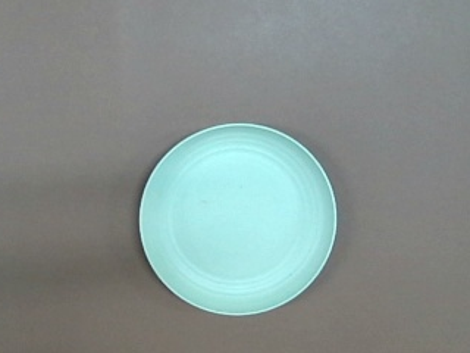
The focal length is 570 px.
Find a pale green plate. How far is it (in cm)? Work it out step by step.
Pixel: (238, 214)
Edge pixels: (140, 219), (335, 219)
Apparent size = 335 - 140 = 195 px
Actual size ≈ 22.5 cm
Depth = focal length * actual size / apparent size = 570 * 22.5 / 195 = 65.8 cm
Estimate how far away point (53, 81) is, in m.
0.66
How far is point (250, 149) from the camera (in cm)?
65.6
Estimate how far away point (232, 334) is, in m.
0.70
